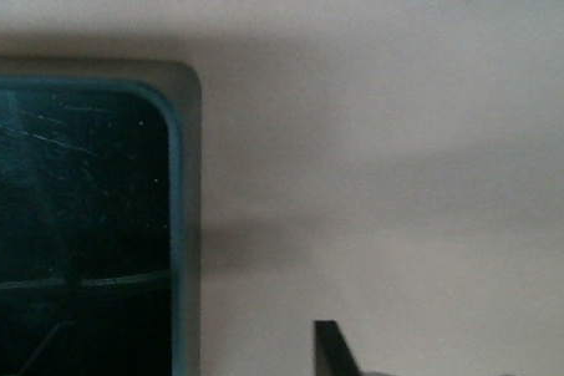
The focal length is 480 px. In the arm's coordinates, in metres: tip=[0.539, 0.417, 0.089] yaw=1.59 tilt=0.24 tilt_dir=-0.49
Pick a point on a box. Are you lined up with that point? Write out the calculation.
Box: at (182, 272)
Spot straight below the gripper: (227, 223)
Error right in the picture ~ -0.007 m
Error up in the picture ~ 0.019 m (as if seen from straight overhead; perspective puts the point's pixel below the landing spot)
Picture right, in the arm's axes = (cos(yaw), sin(yaw)) = (cos(1.59), sin(1.59)) = (-0.019, 1.000)
Picture up, in the arm's axes = (-sin(yaw), cos(yaw)) = (-1.000, -0.019)
Move = error right * picture right + error up * picture up = -0.007 * (-0.019, 1.000) + 0.019 * (-1.000, -0.019) = (-0.019, -0.007) m
New position = tip + move = (0.539, 0.417) + (-0.019, -0.007) = (0.520, 0.410) m
Length of the move = sqrt((-0.019)**2 + (-0.007)**2) = 0.02025 m
Lined up (within 0.02 m)? 0.02025 >= 0.02, so no
